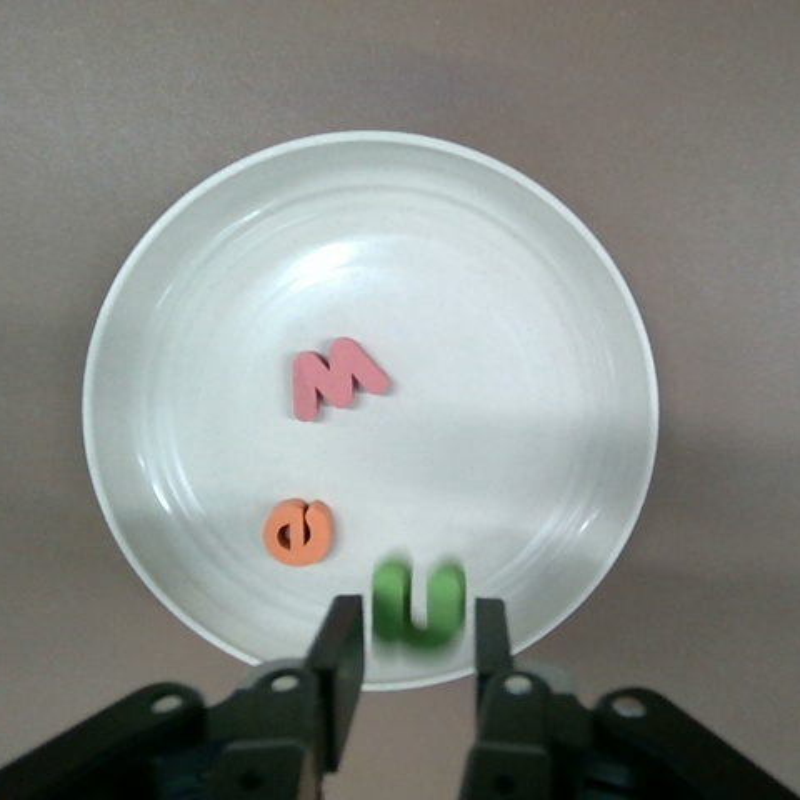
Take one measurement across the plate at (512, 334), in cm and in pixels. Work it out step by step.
Real span ≈ 19.8 cm
Edge pixels: (91, 346), (652, 469)
Span in pixels = √((652 - 91)² + (469 - 346)²) = 574 px
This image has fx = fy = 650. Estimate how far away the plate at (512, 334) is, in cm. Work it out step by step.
Depth = focal length × real span / span in pixels = 650 × 19.8 / 574 = 22.4 cm
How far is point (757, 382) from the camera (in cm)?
25.8
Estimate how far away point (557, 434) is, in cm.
24.6
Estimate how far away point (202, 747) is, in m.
0.107
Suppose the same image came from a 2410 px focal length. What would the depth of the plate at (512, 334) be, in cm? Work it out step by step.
Depth = focal length × real span / span in pixels = 2410 × 19.8 / 574 = 83.1 cm
